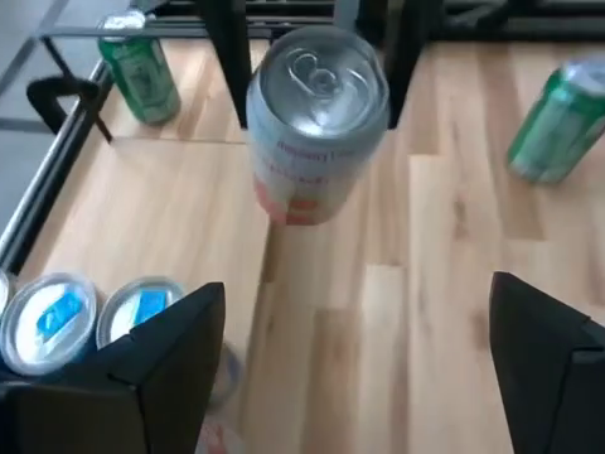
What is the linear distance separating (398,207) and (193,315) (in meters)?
0.385

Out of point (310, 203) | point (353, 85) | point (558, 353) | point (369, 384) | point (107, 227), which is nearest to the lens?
point (558, 353)

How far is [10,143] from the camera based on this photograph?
1673 mm

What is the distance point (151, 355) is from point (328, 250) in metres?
0.359

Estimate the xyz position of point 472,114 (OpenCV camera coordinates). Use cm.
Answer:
(20.7, -13.8, 50.5)

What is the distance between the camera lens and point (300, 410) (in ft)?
1.136

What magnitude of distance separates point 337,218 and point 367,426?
20.3cm

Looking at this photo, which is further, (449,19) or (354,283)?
(449,19)

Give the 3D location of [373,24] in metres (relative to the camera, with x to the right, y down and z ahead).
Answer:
(0.098, -0.280, 0.568)

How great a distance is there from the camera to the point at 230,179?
418 mm

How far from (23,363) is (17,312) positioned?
0.097 ft

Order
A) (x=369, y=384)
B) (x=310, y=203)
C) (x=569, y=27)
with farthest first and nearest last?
1. (x=569, y=27)
2. (x=369, y=384)
3. (x=310, y=203)

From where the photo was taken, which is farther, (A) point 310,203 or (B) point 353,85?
(A) point 310,203

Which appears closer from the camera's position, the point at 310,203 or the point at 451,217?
the point at 310,203

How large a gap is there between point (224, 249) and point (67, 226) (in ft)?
0.681

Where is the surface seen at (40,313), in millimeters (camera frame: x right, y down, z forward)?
(-142, 47, 214)

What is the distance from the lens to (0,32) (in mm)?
2077

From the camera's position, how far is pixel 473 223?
0.429 meters

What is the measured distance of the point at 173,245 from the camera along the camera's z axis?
38.2 cm

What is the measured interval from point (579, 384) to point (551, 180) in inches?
17.67

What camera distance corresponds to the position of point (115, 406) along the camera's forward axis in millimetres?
52

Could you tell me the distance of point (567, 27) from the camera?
0.554 m

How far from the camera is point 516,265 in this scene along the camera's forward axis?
1.323ft
